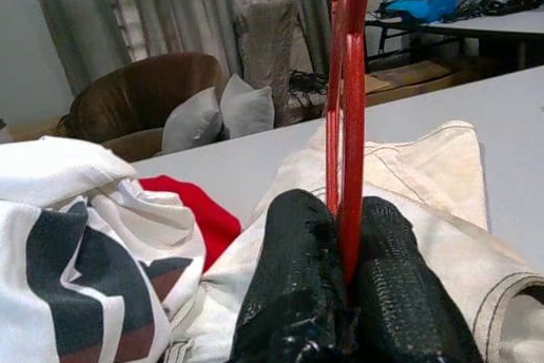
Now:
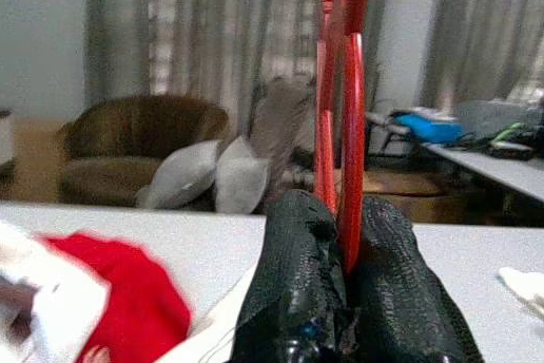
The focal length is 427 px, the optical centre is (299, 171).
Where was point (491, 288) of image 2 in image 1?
[543, 120]
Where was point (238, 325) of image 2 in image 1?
on the gripper
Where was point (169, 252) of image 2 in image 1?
[198, 181]
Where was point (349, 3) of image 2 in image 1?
on the gripper
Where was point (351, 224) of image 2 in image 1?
on the gripper
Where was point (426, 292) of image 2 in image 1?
on the gripper
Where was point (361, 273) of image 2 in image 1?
on the gripper
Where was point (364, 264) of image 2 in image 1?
on the gripper
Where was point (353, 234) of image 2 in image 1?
on the gripper
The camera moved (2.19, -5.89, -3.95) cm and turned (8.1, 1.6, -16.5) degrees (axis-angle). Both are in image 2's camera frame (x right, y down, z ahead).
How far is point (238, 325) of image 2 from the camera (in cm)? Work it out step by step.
In image 1: it moves with the camera, so can't triangulate
Depth ≈ 6.2 cm
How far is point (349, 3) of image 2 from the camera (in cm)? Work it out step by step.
In image 1: it moves with the camera, so can't triangulate
Depth ≈ 7.2 cm
